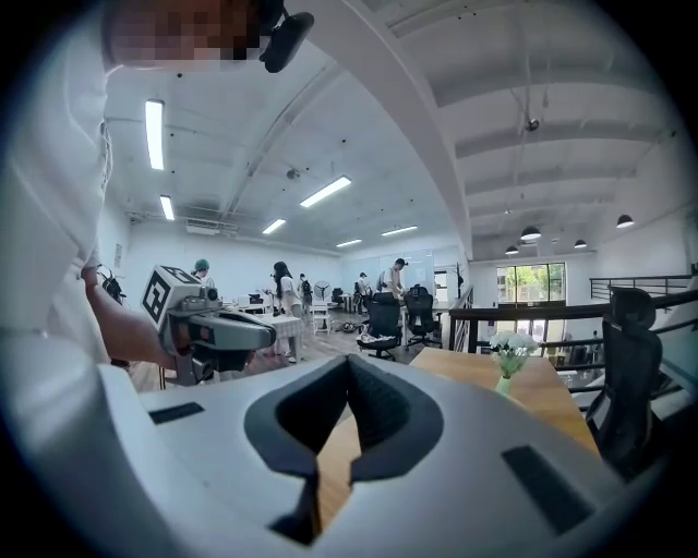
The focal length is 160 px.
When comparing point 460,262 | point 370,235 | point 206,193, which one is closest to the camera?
point 206,193

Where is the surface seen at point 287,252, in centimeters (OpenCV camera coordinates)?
(-226.7, -92.3, 585.8)

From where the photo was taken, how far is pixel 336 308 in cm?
643.7

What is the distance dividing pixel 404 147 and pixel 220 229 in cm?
508.6

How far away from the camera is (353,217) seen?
18.206 ft

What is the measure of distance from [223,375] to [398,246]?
568.3 centimetres

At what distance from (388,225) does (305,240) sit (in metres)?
3.125

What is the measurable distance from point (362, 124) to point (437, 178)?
1.735m

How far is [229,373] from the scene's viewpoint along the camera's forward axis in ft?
5.918

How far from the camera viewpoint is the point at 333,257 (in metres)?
6.958

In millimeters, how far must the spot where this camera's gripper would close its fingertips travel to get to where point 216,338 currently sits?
153

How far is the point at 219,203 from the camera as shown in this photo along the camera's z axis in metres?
3.458

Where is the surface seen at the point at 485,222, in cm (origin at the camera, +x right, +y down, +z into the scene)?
(488.8, -192.9, 466.9)

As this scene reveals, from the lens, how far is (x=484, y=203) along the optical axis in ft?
12.393

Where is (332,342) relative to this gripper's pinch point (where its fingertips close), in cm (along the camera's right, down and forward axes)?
(-33.5, 133.6, 320.3)

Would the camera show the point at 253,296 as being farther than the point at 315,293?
No

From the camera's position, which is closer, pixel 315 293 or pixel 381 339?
pixel 381 339

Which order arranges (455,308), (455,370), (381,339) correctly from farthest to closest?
(381,339), (455,308), (455,370)

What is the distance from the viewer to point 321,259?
662.8 cm

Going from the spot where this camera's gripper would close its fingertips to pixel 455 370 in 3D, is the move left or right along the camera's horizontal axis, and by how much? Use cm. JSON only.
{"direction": "right", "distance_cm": 56.2}

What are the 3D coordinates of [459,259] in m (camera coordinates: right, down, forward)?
(3.473, -0.535, 4.531)

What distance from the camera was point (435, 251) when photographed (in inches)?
195.99

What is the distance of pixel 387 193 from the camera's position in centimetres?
404.9

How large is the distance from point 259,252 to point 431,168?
5.509 m

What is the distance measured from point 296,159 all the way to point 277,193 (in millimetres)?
1390

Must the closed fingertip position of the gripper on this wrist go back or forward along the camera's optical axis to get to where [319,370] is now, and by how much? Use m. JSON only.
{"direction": "back", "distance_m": 0.021}

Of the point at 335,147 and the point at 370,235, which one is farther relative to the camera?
the point at 370,235
